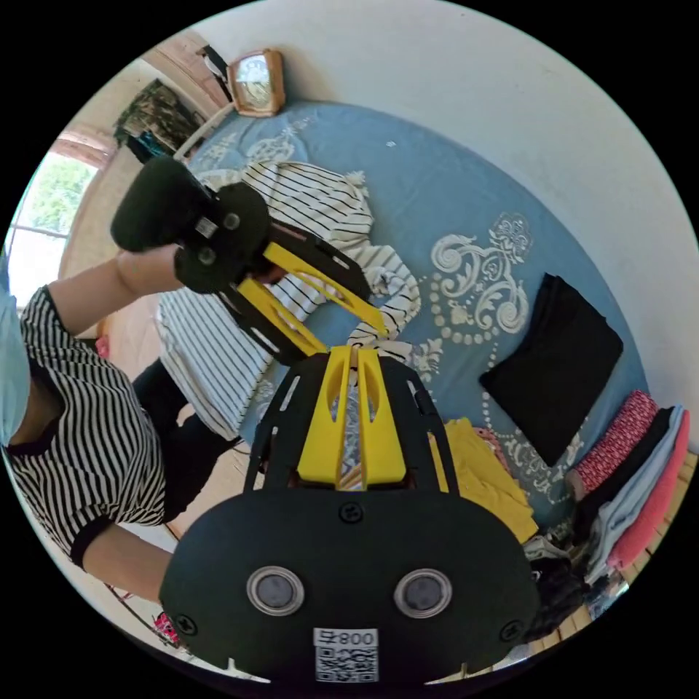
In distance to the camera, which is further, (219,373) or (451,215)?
(219,373)

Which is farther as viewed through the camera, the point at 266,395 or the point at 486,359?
the point at 266,395

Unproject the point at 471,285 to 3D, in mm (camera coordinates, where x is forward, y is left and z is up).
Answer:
(387, -261, 154)

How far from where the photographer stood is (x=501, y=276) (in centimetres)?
36.9

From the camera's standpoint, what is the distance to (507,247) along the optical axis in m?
0.36

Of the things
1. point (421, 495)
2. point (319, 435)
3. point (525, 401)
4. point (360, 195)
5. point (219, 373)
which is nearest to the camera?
point (421, 495)

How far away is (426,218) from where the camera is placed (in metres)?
0.40

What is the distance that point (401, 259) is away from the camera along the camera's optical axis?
41.5 centimetres

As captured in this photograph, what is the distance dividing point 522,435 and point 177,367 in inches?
40.65

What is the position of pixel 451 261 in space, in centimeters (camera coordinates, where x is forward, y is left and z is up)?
(39.2, -22.1, 21.1)

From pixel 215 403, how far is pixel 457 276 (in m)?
0.72

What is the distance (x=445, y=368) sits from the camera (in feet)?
1.33

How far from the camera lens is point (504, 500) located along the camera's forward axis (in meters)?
0.24

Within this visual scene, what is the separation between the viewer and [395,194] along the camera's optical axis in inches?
16.03

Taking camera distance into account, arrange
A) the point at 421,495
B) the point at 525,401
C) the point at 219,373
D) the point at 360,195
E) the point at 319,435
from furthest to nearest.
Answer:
1. the point at 219,373
2. the point at 360,195
3. the point at 525,401
4. the point at 319,435
5. the point at 421,495

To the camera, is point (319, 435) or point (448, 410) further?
point (448, 410)

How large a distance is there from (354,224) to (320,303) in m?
0.20

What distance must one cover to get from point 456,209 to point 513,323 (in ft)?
0.99

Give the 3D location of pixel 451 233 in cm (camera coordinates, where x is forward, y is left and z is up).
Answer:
(38.7, -22.8, 28.2)

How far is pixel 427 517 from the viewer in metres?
0.04

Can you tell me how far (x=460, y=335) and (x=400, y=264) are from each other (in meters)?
0.20

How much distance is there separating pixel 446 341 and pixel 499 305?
154mm

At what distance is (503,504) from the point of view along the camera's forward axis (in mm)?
237
